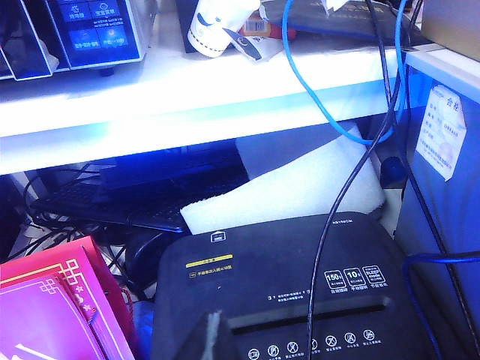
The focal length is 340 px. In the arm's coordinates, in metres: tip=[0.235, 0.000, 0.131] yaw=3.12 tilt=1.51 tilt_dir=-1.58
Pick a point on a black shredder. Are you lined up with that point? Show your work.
Black shredder: pixel (285, 278)
Spot straight below the gripper: below the image
Offset right in the image ≈ 0.027 m
Offset up in the image ≈ 0.229 m
Image right, in the arm's axes = (cos(yaw), sin(yaw)) = (cos(3.12), sin(3.12)) = (-1.000, 0.022)
Image up, in the arm's axes = (-sin(yaw), cos(yaw)) = (-0.022, -1.000)
Move = offset right × image right + offset up × image up = 0.027 × (-1.000, 0.022) + 0.229 × (-0.022, -1.000) = (-0.032, -0.228) m
New position = tip + move = (0.235, 0.000) + (-0.032, -0.228) = (0.203, -0.228) m
Distance to move = √((-0.032)² + (-0.228)²) = 0.230 m
Lined up (within 0.02 m)? 0.230 ≥ 0.02, so no
